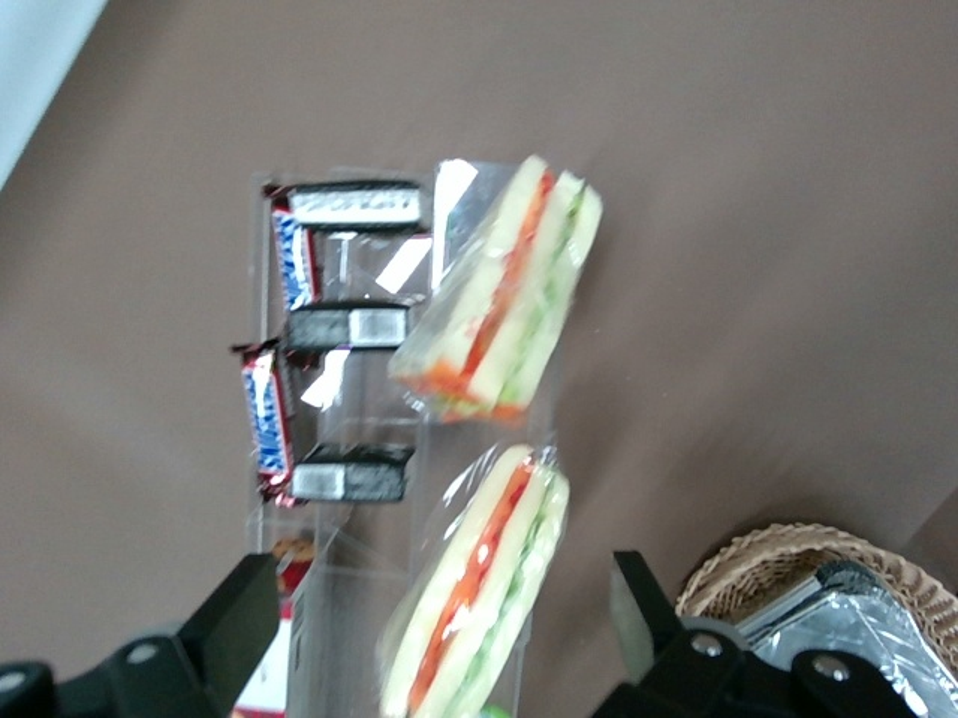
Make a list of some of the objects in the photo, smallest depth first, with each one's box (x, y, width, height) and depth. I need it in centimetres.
1. wrapped sandwich: [389, 156, 213, 263], 23.3 cm
2. wrapped sandwich: [380, 444, 189, 274], 27.1 cm
3. black chocolate bar: [287, 180, 138, 52], 33.3 cm
4. black chocolate bar: [284, 301, 125, 52], 34.6 cm
5. black chocolate bar: [292, 444, 121, 59], 36.0 cm
6. silver foil package: [736, 561, 222, 157], 40.7 cm
7. blue red candy bar: [271, 206, 51, 105], 43.4 cm
8. wicker basket: [677, 524, 281, 152], 44.0 cm
9. blue red candy bar: [234, 341, 61, 163], 45.0 cm
10. clear plastic organizer: [248, 160, 312, 558], 51.3 cm

